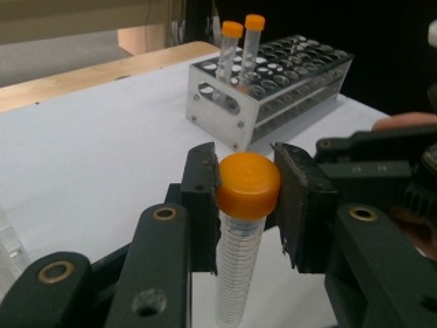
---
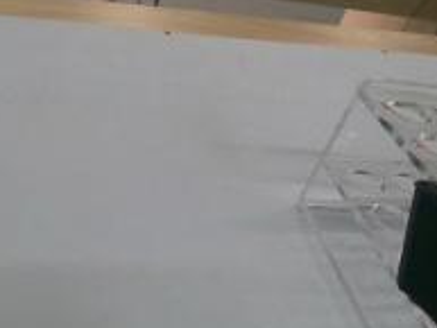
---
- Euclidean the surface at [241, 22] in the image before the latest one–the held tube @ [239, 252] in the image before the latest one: 144.1 cm.
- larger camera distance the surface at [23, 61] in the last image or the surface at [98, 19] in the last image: The surface at [98, 19] in the last image.
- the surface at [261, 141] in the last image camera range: 30.1 cm.
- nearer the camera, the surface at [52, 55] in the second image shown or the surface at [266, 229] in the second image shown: The surface at [266, 229] in the second image shown.
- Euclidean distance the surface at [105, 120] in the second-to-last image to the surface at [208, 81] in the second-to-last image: 13.6 cm.
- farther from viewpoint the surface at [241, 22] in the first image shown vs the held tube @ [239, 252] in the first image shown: The surface at [241, 22] in the first image shown.
